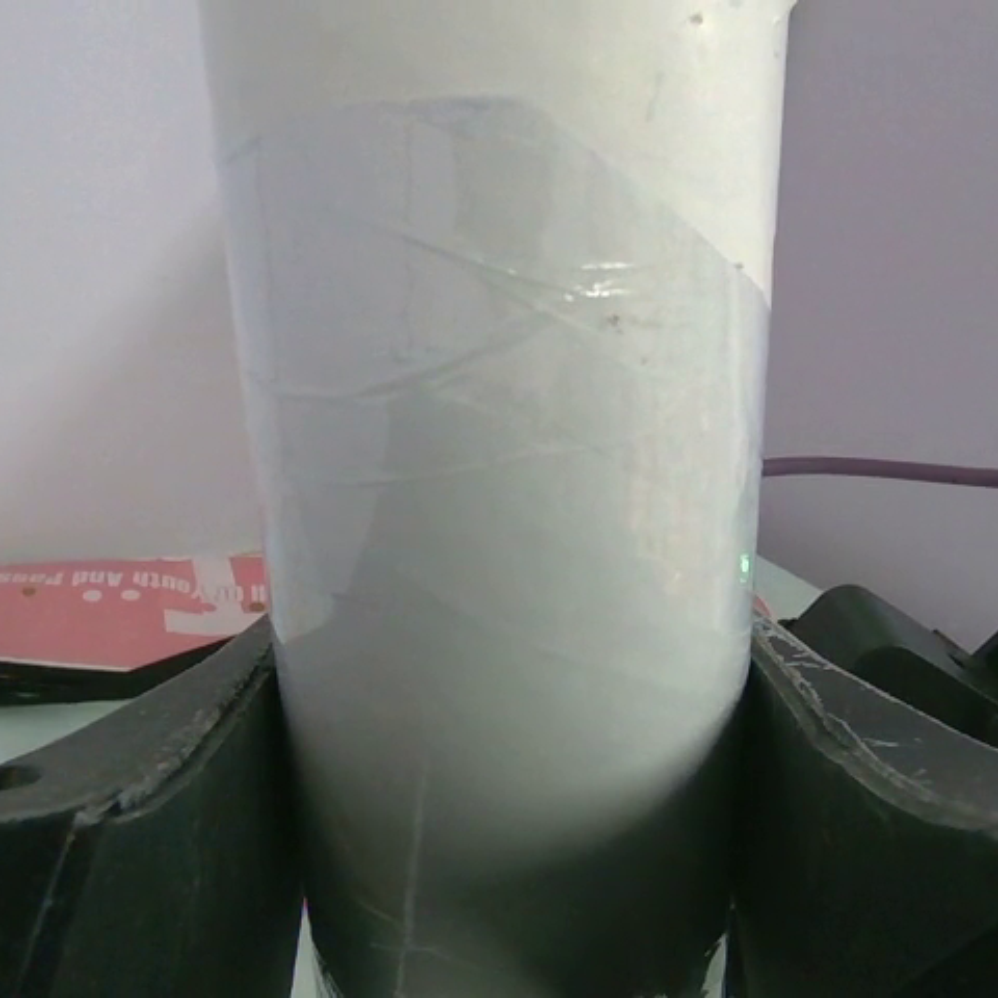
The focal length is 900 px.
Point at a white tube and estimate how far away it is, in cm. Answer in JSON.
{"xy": [495, 156], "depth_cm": 7.2}
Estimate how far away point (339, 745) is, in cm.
9.3
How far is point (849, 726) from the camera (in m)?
0.090
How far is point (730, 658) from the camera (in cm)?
9.9
